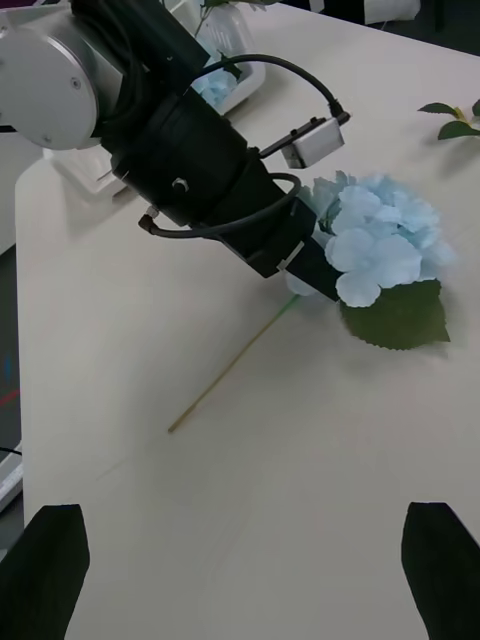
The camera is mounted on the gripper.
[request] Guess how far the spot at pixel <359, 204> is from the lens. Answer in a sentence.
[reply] Measured from the camera, the spot at pixel <359, 204> is 29.2 cm away.
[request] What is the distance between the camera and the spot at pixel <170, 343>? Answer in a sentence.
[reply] The spot at pixel <170, 343> is at a depth of 45.2 cm.
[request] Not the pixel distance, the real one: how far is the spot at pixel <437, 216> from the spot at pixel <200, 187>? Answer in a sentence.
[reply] distance from the spot at pixel <437, 216> to the spot at pixel <200, 187> is roughly 19.0 cm
